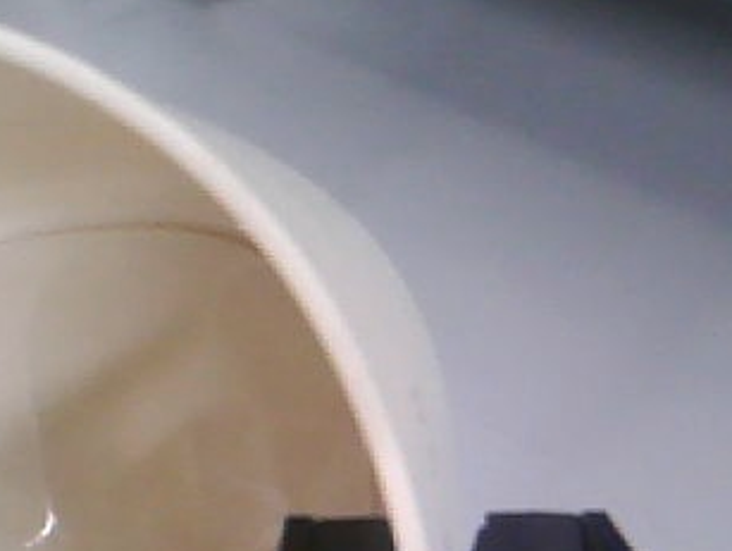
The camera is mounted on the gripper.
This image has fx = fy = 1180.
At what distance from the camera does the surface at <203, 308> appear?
0.21 metres
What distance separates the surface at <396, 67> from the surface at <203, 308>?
1.38 metres
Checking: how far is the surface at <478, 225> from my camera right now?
1.37 metres
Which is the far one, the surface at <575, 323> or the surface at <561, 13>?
The surface at <561, 13>
